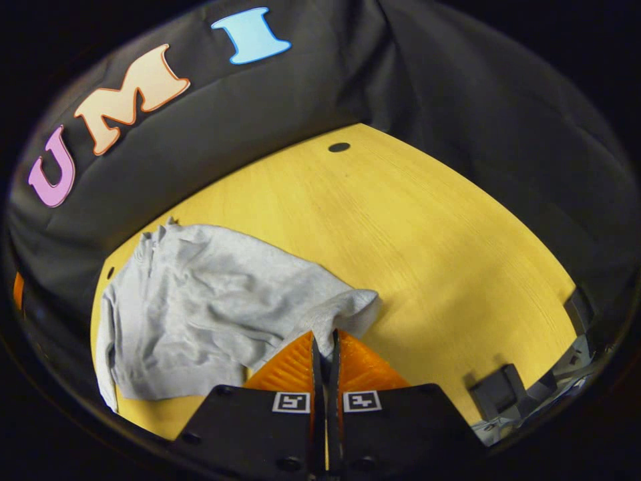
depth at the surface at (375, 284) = 0.24 m
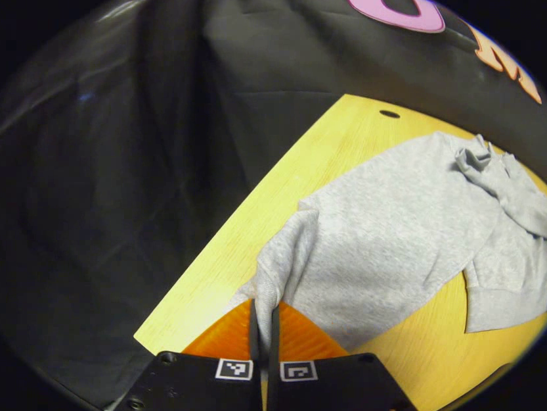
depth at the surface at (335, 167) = 0.26 m
